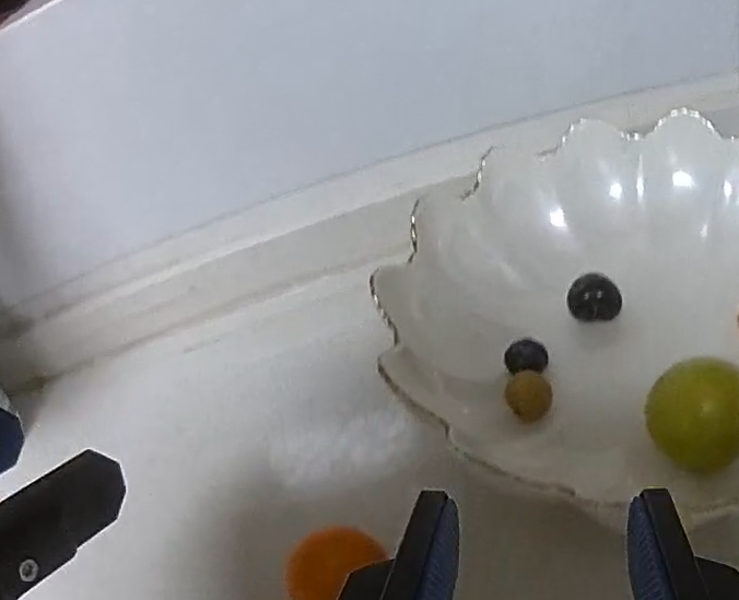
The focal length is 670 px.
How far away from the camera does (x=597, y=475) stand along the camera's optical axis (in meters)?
0.273

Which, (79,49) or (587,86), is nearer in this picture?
(79,49)

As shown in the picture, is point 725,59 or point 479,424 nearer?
point 479,424

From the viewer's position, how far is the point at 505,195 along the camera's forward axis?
1.277 feet

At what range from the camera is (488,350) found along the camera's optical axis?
0.348 meters

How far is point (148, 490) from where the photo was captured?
1.231ft

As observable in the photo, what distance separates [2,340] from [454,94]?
0.392 metres

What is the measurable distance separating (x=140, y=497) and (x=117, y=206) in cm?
19.6

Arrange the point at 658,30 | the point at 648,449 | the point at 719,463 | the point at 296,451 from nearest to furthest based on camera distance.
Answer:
the point at 719,463 → the point at 648,449 → the point at 296,451 → the point at 658,30

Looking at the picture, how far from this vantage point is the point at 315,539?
0.274 m

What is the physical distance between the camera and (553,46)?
412 millimetres

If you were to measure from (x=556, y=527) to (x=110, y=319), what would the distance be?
35.5 cm

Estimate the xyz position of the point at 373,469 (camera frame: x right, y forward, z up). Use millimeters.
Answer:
(0, 336, -85)

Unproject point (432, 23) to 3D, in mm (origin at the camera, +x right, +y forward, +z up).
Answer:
(32, 397, 173)

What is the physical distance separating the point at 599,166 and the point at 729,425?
205 mm

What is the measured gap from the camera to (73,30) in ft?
1.215

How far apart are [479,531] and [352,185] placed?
0.831ft

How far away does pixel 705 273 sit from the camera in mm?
350

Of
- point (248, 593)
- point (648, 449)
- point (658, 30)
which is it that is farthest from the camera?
point (658, 30)

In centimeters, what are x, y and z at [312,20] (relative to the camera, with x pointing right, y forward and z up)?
(-4.2, 38.9, 16.9)

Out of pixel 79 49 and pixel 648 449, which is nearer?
pixel 648 449

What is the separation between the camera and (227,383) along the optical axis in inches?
16.71

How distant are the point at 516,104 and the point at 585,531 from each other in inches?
11.28
